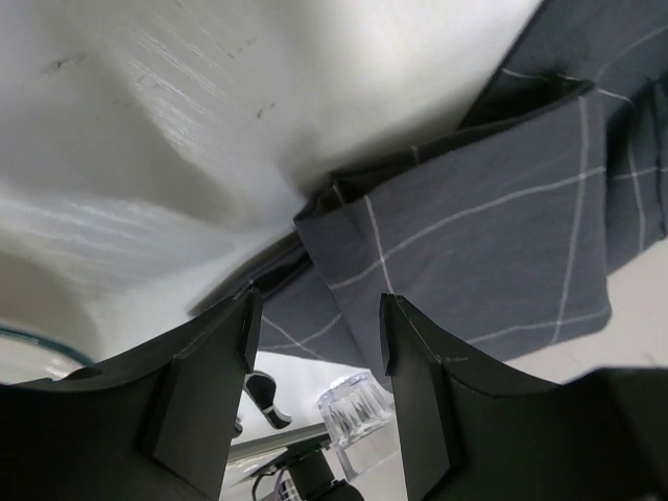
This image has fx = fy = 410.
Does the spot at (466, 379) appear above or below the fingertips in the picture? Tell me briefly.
The spot at (466, 379) appears below the fingertips in the picture.
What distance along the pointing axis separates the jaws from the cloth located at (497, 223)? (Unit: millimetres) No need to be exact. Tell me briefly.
Still 42 millimetres.
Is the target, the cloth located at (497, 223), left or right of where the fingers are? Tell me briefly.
Right!
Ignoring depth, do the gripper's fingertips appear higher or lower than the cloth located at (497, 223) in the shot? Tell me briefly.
The gripper's fingertips are lower in the shot.
